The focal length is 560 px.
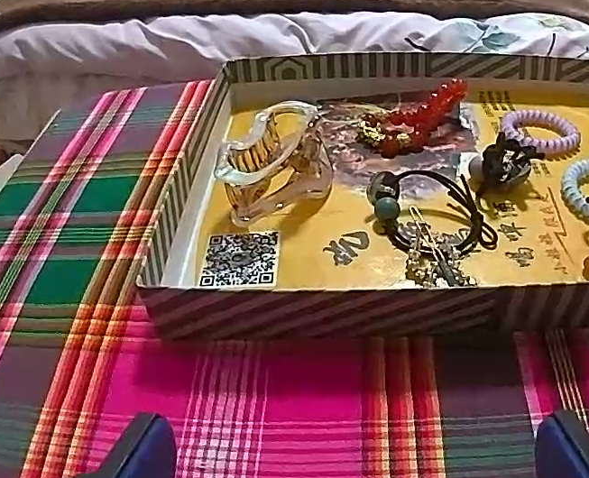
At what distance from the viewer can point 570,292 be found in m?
0.205

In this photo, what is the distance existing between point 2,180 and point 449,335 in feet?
4.745

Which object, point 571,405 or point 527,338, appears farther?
point 527,338

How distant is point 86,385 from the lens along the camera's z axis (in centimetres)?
23.3

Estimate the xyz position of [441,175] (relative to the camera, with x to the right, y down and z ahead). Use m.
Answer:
(0.085, -0.038, 0.314)

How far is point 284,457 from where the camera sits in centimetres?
19.9

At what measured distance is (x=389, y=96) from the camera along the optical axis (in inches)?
15.60

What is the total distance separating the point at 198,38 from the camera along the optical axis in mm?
683

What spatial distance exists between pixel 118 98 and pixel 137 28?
1.002 ft

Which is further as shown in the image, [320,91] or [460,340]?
[320,91]

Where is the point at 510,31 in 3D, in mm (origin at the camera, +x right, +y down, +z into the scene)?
(268, -270, 635)

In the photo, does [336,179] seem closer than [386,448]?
No

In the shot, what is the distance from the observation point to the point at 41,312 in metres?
0.270

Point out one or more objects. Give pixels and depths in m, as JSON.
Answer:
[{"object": "tray", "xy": [455, 308], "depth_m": 0.217}, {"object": "plaid cloth", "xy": [329, 430], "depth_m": 0.206}]

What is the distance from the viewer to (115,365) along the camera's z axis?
24.0 centimetres

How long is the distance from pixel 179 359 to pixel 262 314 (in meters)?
0.045

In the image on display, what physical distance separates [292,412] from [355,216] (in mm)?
119

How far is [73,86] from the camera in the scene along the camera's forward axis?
0.718 metres
